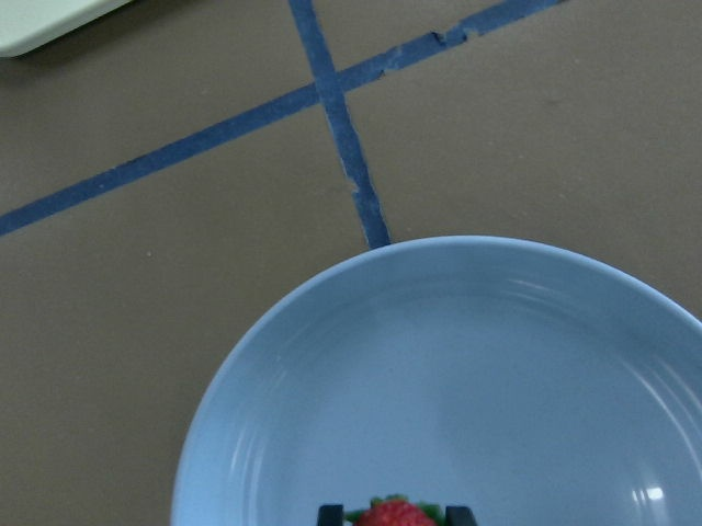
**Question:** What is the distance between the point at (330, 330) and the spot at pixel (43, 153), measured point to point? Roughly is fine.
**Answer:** 169 mm.

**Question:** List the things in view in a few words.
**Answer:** Blue dish, red and green object, blue tape, white object's edge, dark gripper tips.

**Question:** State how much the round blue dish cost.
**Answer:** Can't tell from the photo.

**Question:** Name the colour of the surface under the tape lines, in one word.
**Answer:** Brown

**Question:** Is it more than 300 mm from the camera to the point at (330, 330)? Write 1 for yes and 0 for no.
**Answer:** 0

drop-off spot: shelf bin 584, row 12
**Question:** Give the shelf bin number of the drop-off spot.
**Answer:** The drop-off spot is shelf bin 584.

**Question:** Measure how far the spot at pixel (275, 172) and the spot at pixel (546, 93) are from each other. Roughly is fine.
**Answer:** 111 mm.

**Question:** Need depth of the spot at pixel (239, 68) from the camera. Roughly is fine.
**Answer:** 223 mm.

